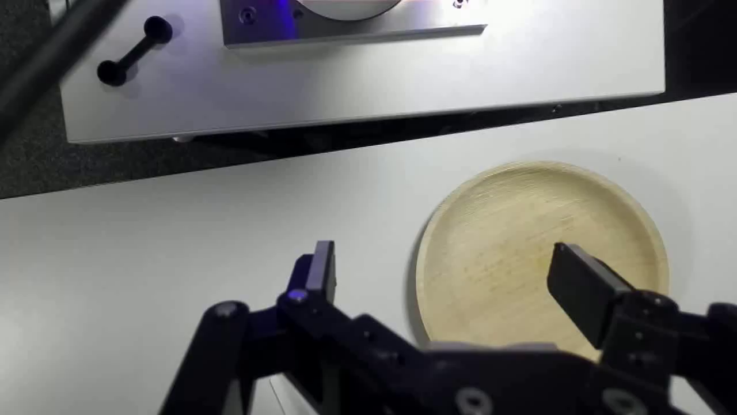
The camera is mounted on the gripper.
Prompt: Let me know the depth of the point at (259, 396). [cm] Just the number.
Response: 43.7

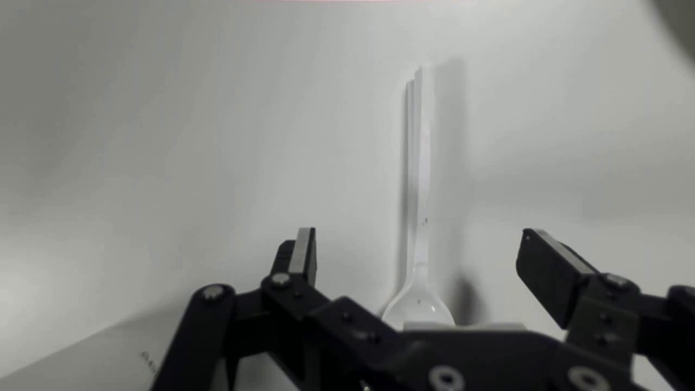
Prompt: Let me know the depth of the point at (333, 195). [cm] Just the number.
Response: 19.6

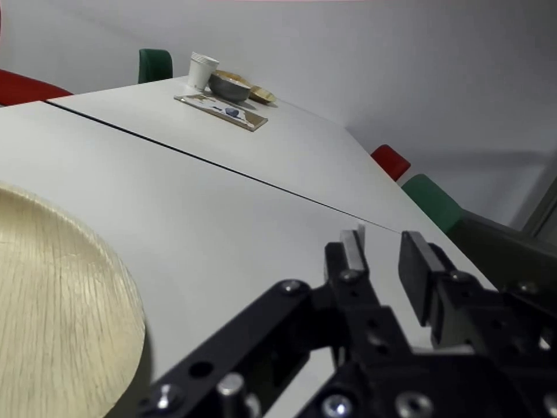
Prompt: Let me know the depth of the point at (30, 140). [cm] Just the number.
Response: 45.8

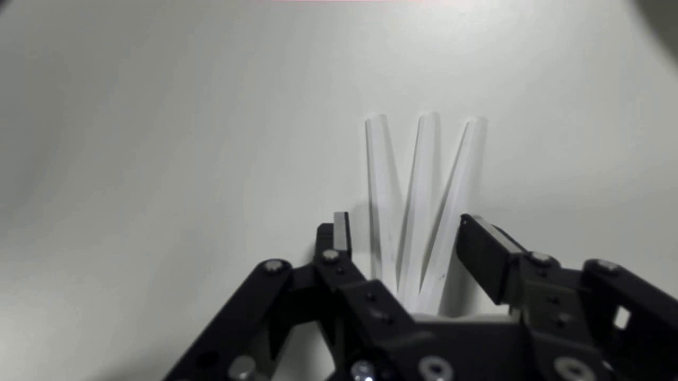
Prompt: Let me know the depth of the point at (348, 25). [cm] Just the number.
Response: 17.6

